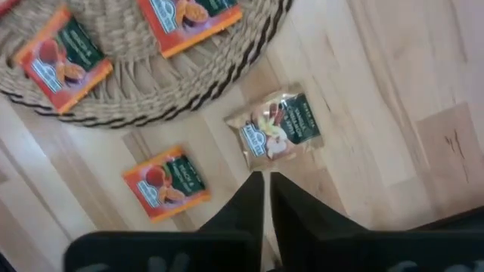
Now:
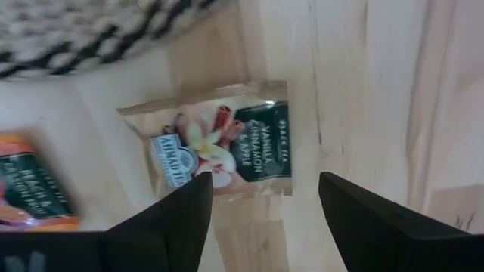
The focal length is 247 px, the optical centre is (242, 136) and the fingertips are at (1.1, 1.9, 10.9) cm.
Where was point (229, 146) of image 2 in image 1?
[280, 125]
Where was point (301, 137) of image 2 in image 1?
[318, 110]
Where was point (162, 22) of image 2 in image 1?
[236, 73]
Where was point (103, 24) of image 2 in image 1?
[211, 82]
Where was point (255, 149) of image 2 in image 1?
[295, 122]
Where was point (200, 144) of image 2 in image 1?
[265, 127]
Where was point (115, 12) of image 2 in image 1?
[216, 75]
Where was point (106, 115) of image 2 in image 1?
[215, 125]
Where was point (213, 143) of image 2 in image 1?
[272, 124]
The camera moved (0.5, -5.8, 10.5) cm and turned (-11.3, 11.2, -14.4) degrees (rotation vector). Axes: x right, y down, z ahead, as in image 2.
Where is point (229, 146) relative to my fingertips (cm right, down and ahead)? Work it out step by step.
Match in image 1: (280, 125)
Lens distortion: small
Corrected for the turn = (280, 125) rotated by (11.3, -11.2, 14.4) degrees = (240, 80)
Parallax in y = 80 − 146 = -66 px
Pixels from centre = 80 − 136 = -56 px
Depth = (focal length × move down − pixels from centre × move ahead) ÷ parallax = (247 × (-5.8) − (-56) × 10.5) ÷ (-66) = (-1432.6 − (-588)) ÷ (-66) = -844.6 ÷ (-66) = 12.8 cm
Right of the camera = (x − centre x) × depth ÷ focal length = (229 − 242) × 12.8 ÷ 247 = -0.7 cm
Down from the camera = (y − centre y) × depth ÷ focal length = (146 − 136) × 12.8 ÷ 247 = 0.5 cm
Offset = (right, down, depth) − fingertips = (-0.7, 0.5, 12.8) − (1.1, 1.9, 10.9) = (-1.8, -1.4, 1.9) cm
Would closing now pinch that exact spot? no
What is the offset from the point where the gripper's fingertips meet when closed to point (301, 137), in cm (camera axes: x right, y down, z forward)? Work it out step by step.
Match in image 1: (318, 110)
Lens distortion: small
Corrected for the turn = (318, 110) rotated by (11.3, -11.2, 14.4) degrees = (280, 76)
Parallax in y = 76 − 137 = -61 px
Pixels from centre = 76 − 136 = -60 px
Depth = (focal length × move down − pixels from centre × move ahead) ÷ parallax = (247 × (-5.8) − (-60) × 10.5) ÷ (-61) = (-1432.6 − (-630)) ÷ (-61) = -802.6 ÷ (-61) = 13.2 cm
Right of the camera = (x − centre x) × depth ÷ focal length = (301 − 242) × 13.2 ÷ 247 = 3.2 cm
Down from the camera = (y − centre y) × depth ÷ focal length = (137 − 136) × 13.2 ÷ 247 = 0.1 cm
Offset = (right, down, depth) − fingertips = (3.2, 0.1, 13.2) − (1.1, 1.9, 10.9) = (2.1, -1.8, 2.3) cm
Would closing now pinch that exact spot? no
